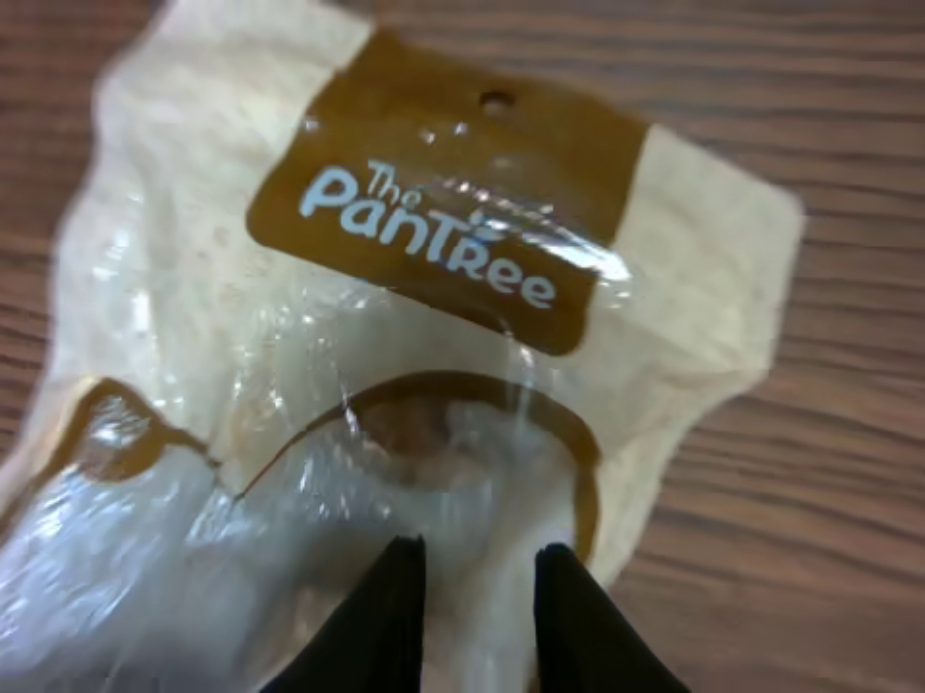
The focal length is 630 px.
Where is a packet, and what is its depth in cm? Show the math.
Location: (421, 280)
Edge pixels: (56, 317), (626, 557)
Span in the image = sqrt((626 - 56)^2 + (557 - 317)^2) = 618 px
True span ≈ 14.0 cm
Distance from the camera = focal length * true span / span in the image = 630 * 14.0 / 618 = 14.3 cm
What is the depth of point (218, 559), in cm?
12.9
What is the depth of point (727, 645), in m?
0.145
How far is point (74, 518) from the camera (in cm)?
13.0
